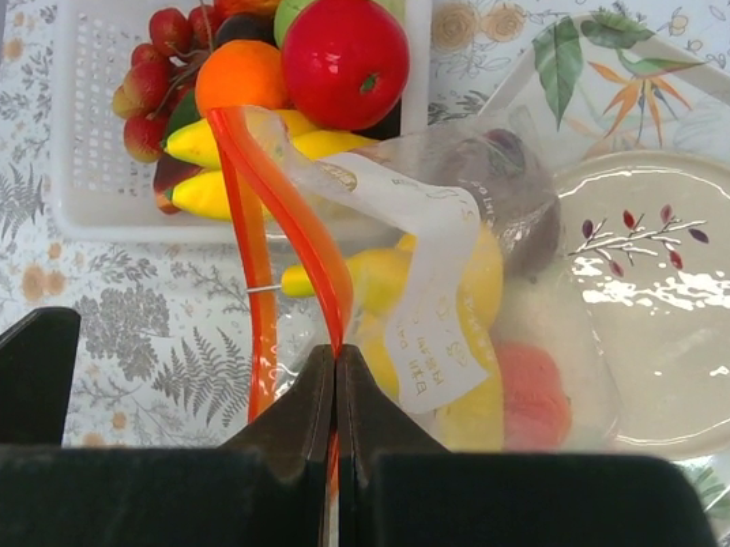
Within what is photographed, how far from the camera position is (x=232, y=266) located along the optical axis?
20.54 inches

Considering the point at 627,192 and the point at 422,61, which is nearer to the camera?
the point at 422,61

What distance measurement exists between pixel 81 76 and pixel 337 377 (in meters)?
0.49

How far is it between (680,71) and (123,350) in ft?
1.86

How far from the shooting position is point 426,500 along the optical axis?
0.03 metres

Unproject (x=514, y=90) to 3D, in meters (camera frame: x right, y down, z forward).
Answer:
(0.114, -0.140, 0.417)

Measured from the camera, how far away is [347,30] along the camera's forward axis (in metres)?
0.30

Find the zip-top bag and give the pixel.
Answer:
(451, 227)

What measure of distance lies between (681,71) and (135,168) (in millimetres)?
476

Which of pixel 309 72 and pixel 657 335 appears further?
pixel 657 335

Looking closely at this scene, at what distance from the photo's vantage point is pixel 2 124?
67.3 cm

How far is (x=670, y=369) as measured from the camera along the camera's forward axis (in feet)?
1.18

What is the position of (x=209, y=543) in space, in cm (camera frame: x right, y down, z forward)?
(-0.9, 1.6, 3.0)

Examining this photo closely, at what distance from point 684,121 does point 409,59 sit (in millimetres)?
199

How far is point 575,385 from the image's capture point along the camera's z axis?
0.37m

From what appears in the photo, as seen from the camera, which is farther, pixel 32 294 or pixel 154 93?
pixel 32 294

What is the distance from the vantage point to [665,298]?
1.193 feet

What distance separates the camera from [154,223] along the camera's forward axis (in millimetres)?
532

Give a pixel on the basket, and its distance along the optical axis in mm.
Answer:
(85, 134), 488 mm

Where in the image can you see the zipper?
[303,227]
